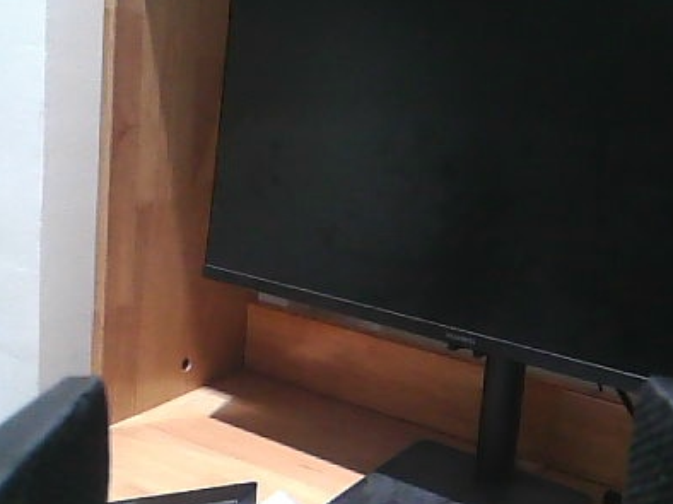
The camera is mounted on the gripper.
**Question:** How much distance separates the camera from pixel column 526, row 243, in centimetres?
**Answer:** It's roughly 62 centimetres from the lens.

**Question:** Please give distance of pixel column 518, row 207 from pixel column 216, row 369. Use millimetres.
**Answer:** That's roughly 464 millimetres.

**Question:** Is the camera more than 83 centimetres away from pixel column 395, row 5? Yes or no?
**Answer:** No

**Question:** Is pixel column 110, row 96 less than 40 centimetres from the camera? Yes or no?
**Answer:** No

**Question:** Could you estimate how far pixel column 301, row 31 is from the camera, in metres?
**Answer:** It's about 0.71 metres away.

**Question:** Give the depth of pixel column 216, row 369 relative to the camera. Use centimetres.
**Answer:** Close to 96 centimetres.

